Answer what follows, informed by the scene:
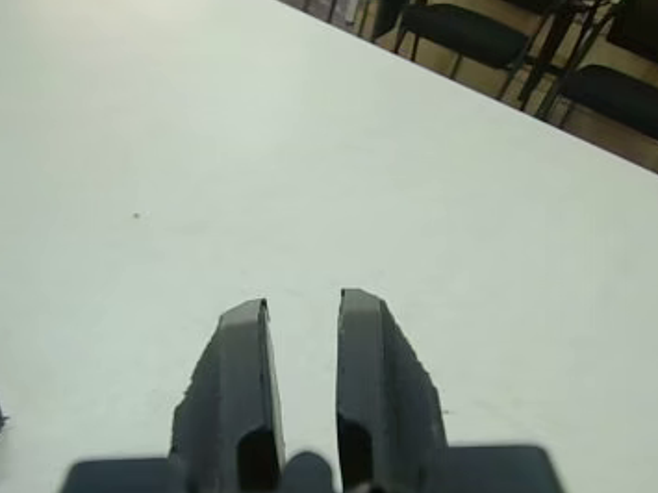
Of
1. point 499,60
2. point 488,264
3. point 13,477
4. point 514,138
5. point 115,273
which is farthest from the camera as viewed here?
point 499,60

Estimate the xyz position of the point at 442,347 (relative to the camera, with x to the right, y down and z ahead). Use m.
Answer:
(0.055, 0.049, 0.265)

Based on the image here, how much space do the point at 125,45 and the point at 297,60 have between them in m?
0.15

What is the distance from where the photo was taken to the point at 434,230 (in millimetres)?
354

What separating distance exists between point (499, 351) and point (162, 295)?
16.7cm

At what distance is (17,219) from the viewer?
26.3 cm

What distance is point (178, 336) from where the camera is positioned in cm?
22.8

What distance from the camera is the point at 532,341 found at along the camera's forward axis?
0.943 feet

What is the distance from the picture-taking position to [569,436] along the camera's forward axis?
0.24 m

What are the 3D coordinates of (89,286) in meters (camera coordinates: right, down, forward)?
(-0.104, 0.017, 0.239)

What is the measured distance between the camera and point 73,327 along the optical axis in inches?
8.58

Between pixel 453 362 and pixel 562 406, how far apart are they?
0.06 m

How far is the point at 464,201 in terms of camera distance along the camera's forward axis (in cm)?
39.7

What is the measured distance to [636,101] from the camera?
2033mm

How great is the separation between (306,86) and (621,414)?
356 mm

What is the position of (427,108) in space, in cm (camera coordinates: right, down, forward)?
(8.9, -12.4, 52.8)

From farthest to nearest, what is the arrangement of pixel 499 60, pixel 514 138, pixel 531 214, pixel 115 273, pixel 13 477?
pixel 499 60 → pixel 514 138 → pixel 531 214 → pixel 115 273 → pixel 13 477

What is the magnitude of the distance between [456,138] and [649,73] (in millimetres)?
2246

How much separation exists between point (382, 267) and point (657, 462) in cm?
16.0

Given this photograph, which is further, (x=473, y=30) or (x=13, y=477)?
(x=473, y=30)

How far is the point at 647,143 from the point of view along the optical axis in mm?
2244

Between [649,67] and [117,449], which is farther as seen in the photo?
[649,67]

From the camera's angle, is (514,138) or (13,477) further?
(514,138)
